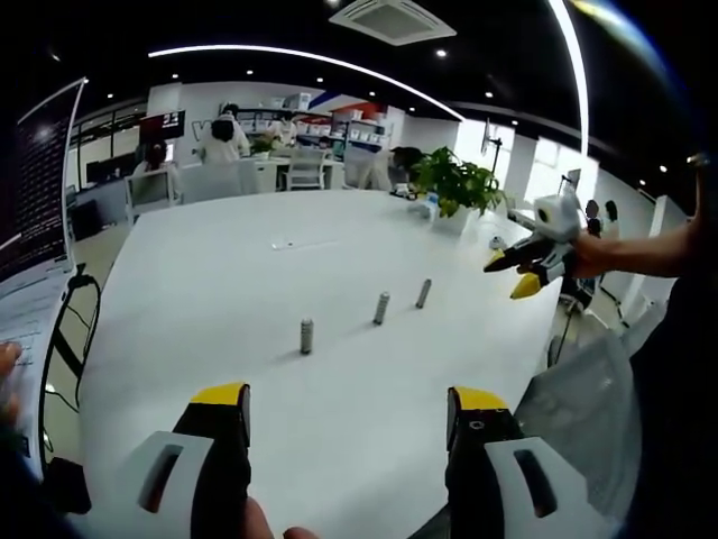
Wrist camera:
Out of the surface at x=373, y=426 and the surface at x=310, y=293, which one is the farther away? Answer: surface at x=310, y=293
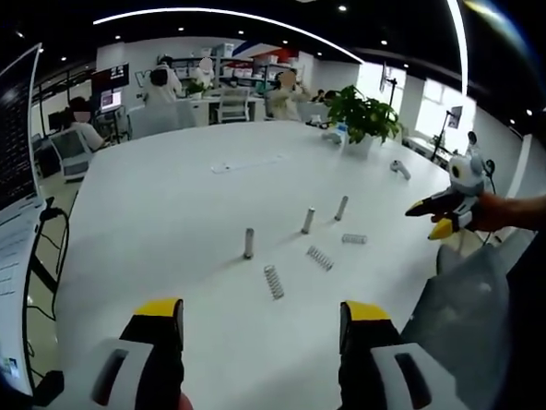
Out of the surface at x=403, y=157 and the surface at x=205, y=376, which one is the farther away? Answer: surface at x=403, y=157
